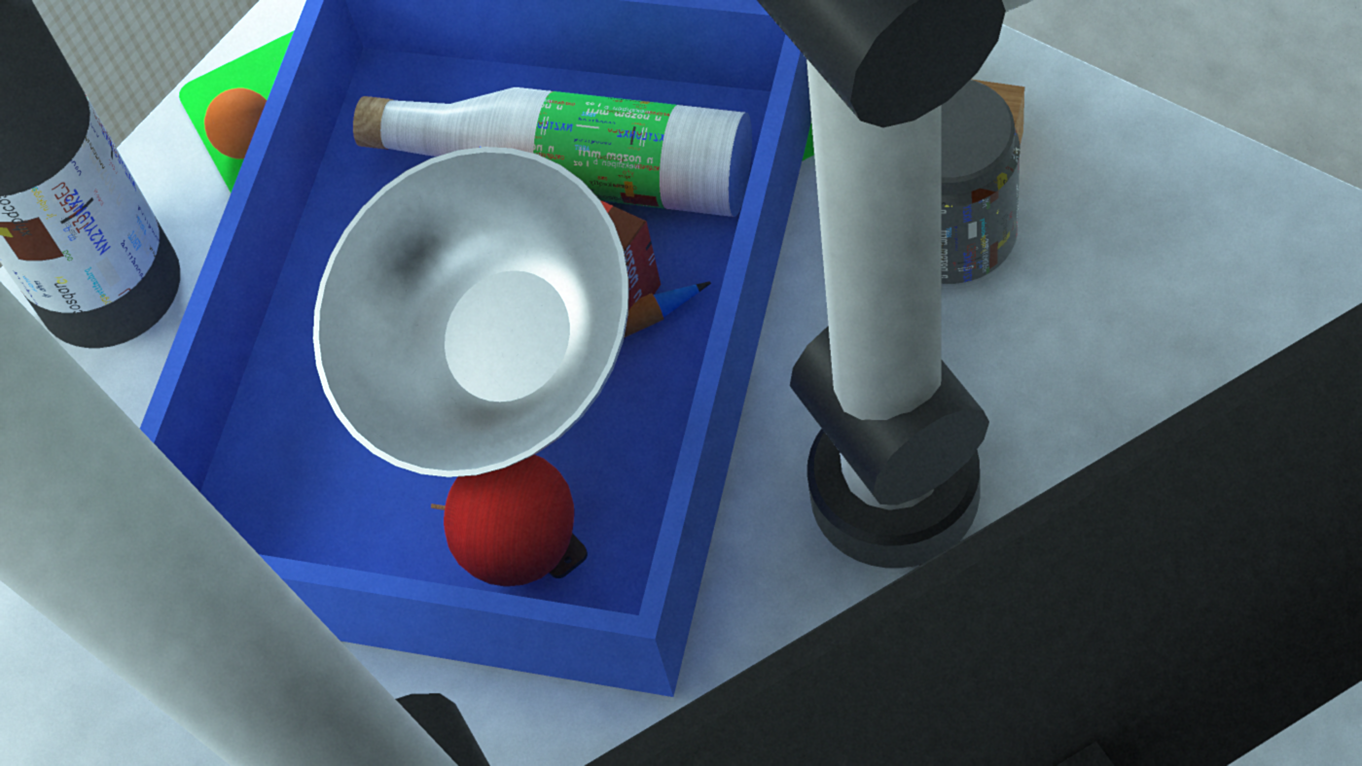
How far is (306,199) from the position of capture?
4.309 ft

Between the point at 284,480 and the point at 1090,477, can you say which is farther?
the point at 284,480

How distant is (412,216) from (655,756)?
621 mm

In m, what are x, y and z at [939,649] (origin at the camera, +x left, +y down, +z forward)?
(-0.077, 0.080, 0.651)

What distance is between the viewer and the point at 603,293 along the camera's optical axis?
1143 millimetres

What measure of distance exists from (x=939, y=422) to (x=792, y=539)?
153 millimetres

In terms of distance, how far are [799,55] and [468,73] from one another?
229mm

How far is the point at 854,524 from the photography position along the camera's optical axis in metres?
1.130

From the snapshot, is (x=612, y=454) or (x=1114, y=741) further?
(x=612, y=454)

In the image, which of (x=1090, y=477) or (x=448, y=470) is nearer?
(x=1090, y=477)

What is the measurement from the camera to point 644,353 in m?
1.232

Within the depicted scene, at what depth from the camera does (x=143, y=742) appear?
115.3cm

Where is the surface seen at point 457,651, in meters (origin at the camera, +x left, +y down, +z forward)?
(0.117, 0.141, 1.141)

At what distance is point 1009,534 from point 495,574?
54.3 cm

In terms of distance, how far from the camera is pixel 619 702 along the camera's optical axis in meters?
1.133

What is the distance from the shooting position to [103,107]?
1.813 m

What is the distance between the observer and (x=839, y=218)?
0.919 metres
